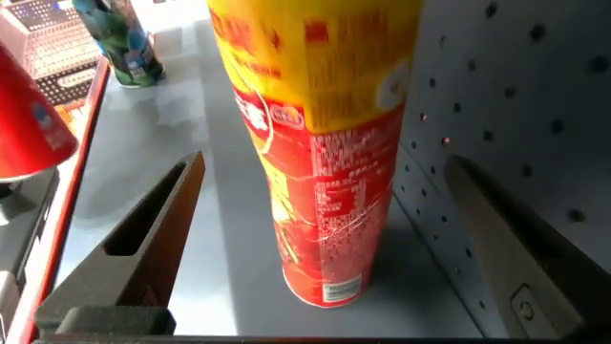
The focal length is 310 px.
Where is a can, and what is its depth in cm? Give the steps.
Location: (111, 22)
Opposite edges: (101, 49), (140, 26)
Size in the image = √((140 − 101)² + (49 − 26)²) = 45 px
Real size ≈ 5.6 cm
Depth = focal length × real size ÷ size in the image = 310 × 5.6 ÷ 45 = 38.6 cm
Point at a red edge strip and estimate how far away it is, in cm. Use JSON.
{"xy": [98, 86], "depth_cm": 44.7}
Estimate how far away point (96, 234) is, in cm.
28.7
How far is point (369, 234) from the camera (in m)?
0.152
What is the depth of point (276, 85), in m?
0.087
